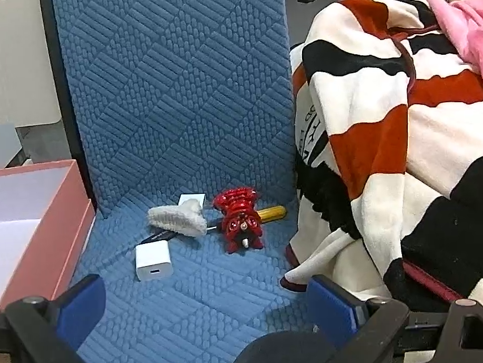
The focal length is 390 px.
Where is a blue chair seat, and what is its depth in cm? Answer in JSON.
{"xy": [179, 299], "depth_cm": 51.0}
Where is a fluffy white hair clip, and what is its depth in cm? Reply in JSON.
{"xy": [177, 218], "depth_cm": 60.2}
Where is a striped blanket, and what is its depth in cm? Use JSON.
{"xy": [437, 157], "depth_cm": 34.0}
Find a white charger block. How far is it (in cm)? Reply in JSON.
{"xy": [154, 262], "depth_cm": 54.1}
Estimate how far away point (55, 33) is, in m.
0.554
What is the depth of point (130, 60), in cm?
57.0
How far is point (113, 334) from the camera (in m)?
0.470
